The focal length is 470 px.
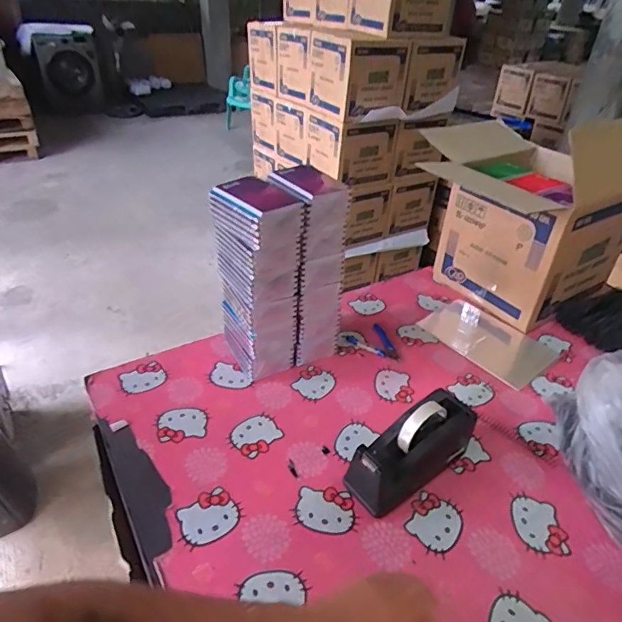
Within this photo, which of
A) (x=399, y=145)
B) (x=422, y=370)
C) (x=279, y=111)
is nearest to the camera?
(x=422, y=370)

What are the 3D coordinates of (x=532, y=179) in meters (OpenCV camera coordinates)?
(0.478, -0.283, 1.024)

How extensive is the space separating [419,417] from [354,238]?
1815 millimetres

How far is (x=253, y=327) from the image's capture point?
2.696ft

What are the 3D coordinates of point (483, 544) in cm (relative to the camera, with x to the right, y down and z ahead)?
(23.7, 32.1, 64.9)

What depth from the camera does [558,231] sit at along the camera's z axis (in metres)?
0.92

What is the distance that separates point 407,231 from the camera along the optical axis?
2634mm

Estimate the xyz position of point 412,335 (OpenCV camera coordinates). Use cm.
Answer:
(22.1, 5.4, 103.5)

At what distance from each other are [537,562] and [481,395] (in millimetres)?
313

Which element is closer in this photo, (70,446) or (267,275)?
(267,275)

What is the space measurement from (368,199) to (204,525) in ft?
6.55

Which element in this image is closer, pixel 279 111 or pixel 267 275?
pixel 267 275

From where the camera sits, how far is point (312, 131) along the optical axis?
2402 mm

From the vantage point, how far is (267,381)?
2.938ft

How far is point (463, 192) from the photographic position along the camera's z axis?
1079 mm

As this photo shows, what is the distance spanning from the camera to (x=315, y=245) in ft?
2.63

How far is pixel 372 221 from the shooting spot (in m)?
2.43

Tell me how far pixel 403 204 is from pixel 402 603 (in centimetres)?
231.2

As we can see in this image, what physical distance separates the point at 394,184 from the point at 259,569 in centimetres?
213.6

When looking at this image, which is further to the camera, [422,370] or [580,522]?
[422,370]

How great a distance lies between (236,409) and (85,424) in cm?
140.2

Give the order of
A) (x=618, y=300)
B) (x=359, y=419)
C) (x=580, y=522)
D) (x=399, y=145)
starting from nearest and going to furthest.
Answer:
(x=580, y=522) → (x=359, y=419) → (x=618, y=300) → (x=399, y=145)

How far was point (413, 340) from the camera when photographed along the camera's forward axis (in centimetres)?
102.0
